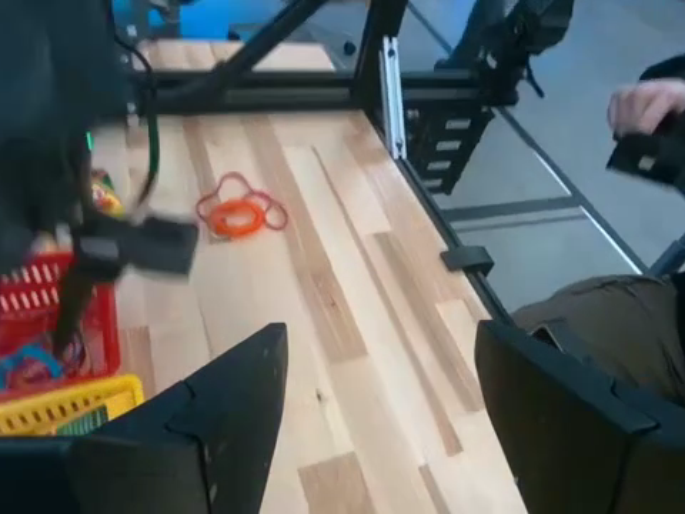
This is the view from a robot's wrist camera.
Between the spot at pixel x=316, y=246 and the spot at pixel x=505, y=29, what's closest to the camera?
the spot at pixel x=316, y=246

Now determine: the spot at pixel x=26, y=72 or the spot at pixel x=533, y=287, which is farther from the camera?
the spot at pixel x=533, y=287

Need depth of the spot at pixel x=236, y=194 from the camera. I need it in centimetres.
50.8 centimetres

